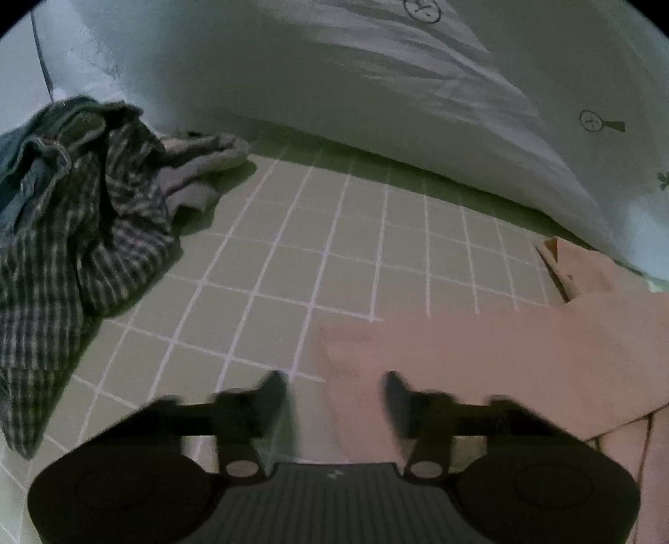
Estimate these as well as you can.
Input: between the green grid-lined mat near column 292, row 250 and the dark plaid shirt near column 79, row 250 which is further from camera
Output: The green grid-lined mat is farther.
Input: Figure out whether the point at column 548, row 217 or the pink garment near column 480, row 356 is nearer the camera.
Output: It looks like the pink garment near column 480, row 356 is nearer.
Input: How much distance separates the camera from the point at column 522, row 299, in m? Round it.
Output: The point at column 522, row 299 sits about 0.22 m away.
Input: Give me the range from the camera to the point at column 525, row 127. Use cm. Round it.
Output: Somewhere near 20 cm.
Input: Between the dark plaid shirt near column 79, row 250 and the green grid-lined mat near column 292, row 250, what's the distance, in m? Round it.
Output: 0.15 m
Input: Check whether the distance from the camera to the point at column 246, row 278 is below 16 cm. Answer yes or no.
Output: No.
